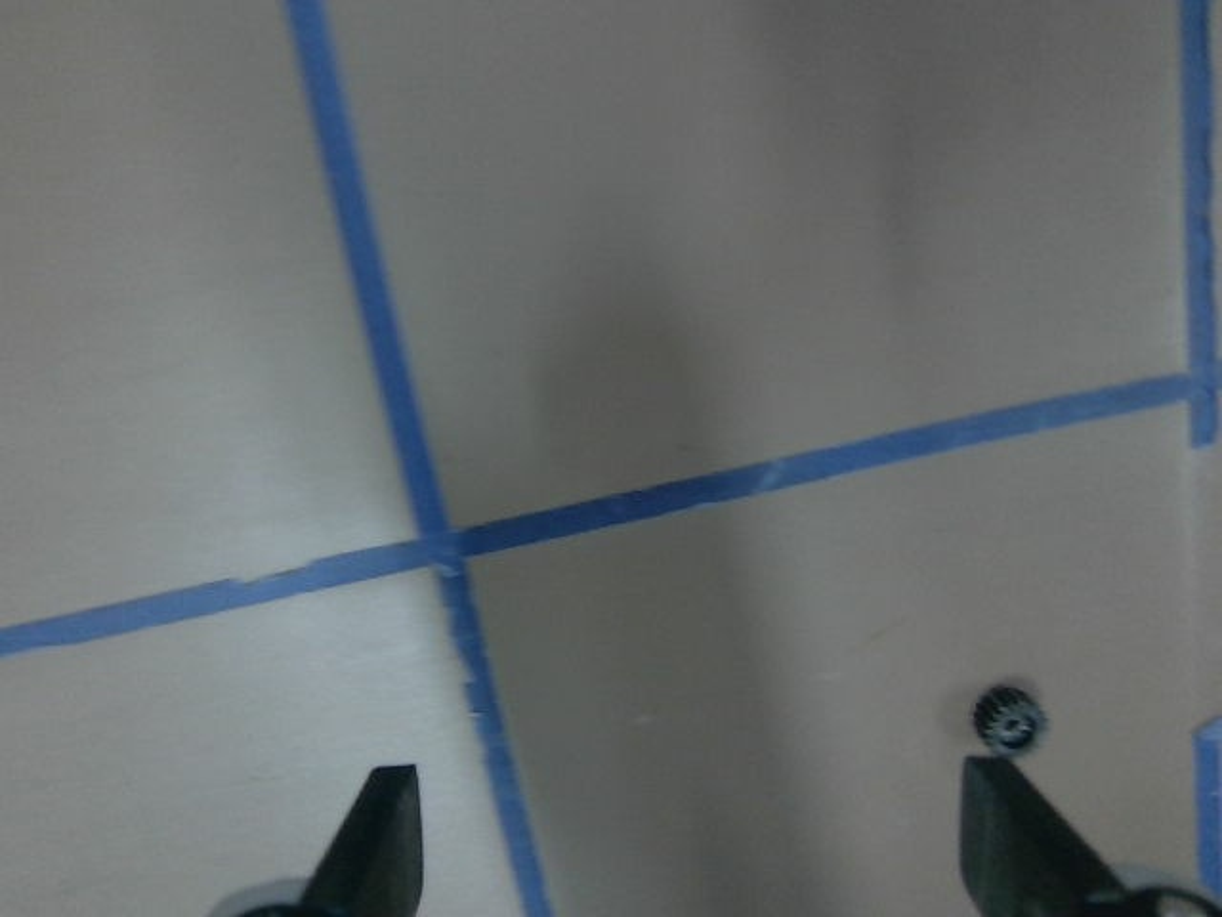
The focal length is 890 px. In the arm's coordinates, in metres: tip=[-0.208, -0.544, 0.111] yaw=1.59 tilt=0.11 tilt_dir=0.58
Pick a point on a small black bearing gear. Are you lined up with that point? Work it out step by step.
Small black bearing gear: pixel (1007, 717)
Spot straight below the gripper: (633, 562)
Gap right in the image ~ 0.123 m
Gap up in the image ~ -0.057 m
Image right, in the arm's axes = (cos(yaw), sin(yaw)) = (cos(1.59), sin(1.59)) = (-0.019, 1.000)
Image up, in the arm's axes = (-sin(yaw), cos(yaw)) = (-1.000, -0.019)
Move = gap right * image right + gap up * image up = 0.123 * (-0.019, 1.000) + (-0.057) * (-1.000, -0.019) = (0.055, 0.124) m
New position = tip + move = (-0.208, -0.544) + (0.055, 0.124) = (-0.153, -0.420) m
Length of the move = sqrt(0.055**2 + 0.124**2) = 0.136 m
Lined up (within 0.02 m)? 0.136 >= 0.02, so no
